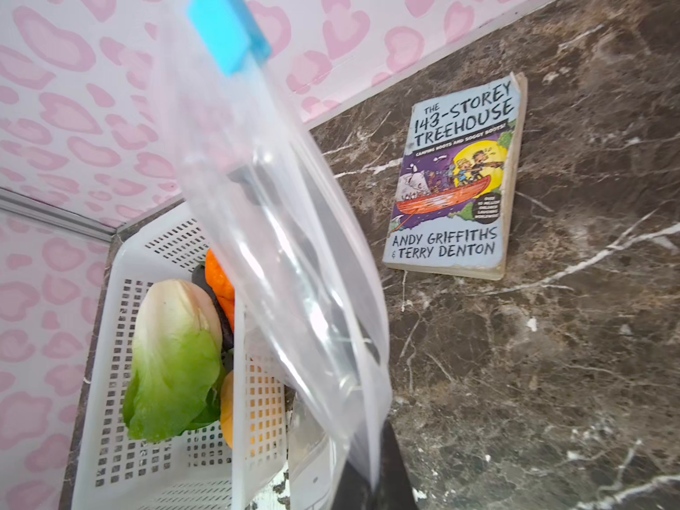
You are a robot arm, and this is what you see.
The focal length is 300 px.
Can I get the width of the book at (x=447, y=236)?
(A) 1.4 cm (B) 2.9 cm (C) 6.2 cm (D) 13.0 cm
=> (D)
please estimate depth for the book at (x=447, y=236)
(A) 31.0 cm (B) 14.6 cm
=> (A)
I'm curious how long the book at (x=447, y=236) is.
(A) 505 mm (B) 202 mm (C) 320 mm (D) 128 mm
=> (B)
